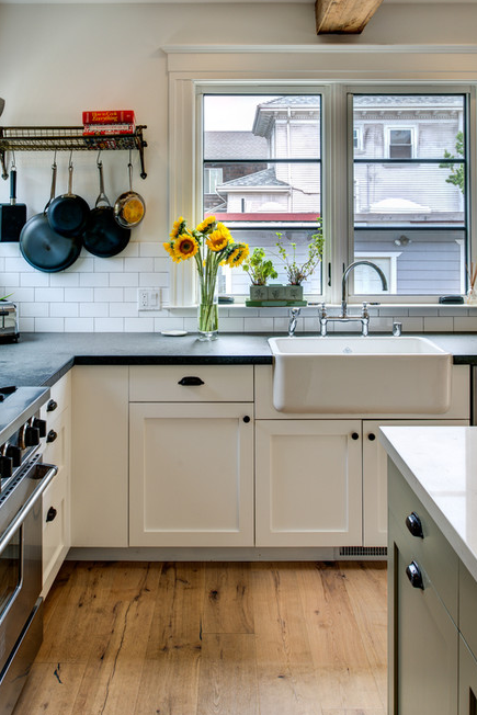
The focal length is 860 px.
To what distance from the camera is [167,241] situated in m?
4.20

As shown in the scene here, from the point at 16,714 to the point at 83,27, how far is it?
3094mm

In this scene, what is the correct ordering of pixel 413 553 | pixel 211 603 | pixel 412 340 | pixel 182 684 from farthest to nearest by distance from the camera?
pixel 412 340 > pixel 211 603 > pixel 182 684 > pixel 413 553

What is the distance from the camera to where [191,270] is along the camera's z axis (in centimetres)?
419

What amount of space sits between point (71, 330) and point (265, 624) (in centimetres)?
183

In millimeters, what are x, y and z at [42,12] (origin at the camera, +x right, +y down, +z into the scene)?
(-925, -1623, 4131)

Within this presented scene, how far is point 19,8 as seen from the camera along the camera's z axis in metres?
4.13

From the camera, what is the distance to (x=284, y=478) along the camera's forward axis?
3579 mm

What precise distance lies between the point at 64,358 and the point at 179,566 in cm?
104

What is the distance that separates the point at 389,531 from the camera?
2105mm

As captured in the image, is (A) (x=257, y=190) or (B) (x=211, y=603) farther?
(A) (x=257, y=190)

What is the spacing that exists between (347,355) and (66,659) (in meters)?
1.56

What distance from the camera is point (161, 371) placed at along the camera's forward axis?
3524 mm

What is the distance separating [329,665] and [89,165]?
259 centimetres

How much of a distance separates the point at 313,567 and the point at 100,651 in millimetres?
1148

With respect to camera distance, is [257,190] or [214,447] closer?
[214,447]

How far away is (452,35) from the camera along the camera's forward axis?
416cm

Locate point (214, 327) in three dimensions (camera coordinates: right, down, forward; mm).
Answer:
(-111, -137, 3967)

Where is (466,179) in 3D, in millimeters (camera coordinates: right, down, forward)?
(1119, -873, 4271)

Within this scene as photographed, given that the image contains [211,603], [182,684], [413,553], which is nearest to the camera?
[413,553]

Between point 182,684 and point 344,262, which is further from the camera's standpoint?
point 344,262

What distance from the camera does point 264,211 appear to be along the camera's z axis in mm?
4282

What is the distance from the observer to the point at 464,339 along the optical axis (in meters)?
3.97
